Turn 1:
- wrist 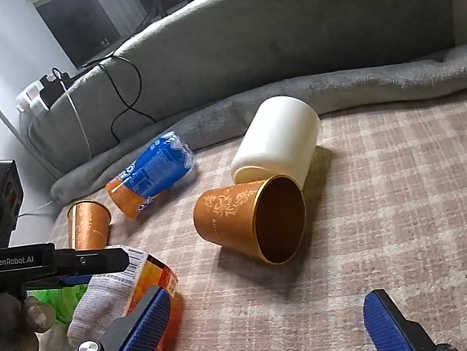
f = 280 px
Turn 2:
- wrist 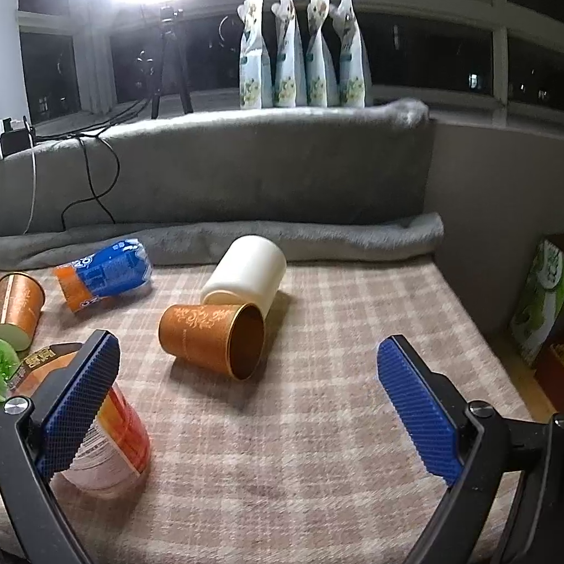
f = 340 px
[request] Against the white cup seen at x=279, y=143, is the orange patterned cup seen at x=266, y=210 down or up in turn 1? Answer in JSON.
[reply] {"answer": "down"}
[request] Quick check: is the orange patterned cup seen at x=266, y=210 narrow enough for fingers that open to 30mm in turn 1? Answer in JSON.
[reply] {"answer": false}
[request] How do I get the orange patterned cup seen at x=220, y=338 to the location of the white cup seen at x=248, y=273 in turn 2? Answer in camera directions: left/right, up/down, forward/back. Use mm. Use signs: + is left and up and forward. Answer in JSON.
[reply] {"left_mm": -23, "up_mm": 47, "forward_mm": 71}
